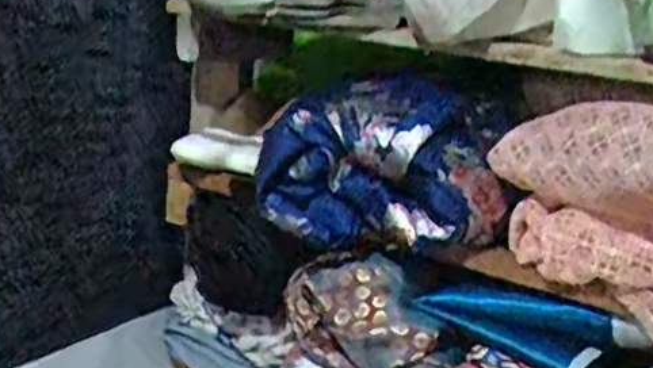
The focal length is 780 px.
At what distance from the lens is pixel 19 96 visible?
923mm

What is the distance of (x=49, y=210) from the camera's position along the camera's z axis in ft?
3.228

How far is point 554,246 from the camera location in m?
0.771

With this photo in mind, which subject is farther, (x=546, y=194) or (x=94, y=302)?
(x=94, y=302)

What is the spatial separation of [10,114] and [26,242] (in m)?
0.159

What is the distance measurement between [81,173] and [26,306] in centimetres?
18.0

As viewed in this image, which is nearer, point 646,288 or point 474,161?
point 646,288

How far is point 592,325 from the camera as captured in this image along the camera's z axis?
770 mm

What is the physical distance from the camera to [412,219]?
2.711ft

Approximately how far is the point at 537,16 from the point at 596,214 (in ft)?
0.709

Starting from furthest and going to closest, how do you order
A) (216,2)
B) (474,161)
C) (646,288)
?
(216,2), (474,161), (646,288)

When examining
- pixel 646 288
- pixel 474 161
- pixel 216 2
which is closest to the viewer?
pixel 646 288

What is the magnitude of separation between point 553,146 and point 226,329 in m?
0.481

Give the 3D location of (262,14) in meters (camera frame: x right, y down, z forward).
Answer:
(-0.074, -0.197, 0.908)

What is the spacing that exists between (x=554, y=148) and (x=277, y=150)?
11.79 inches

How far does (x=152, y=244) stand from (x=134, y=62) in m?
0.254

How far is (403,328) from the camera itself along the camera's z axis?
83.4 centimetres

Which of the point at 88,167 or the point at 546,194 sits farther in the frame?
the point at 88,167

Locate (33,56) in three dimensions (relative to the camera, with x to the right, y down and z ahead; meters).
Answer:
(-0.347, -0.152, 0.931)

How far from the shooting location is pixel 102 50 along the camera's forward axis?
3.293 ft

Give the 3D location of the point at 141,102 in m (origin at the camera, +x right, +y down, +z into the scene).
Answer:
(-0.252, -0.112, 1.068)

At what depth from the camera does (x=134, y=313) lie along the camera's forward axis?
110.3 cm

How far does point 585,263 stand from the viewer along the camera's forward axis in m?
0.744
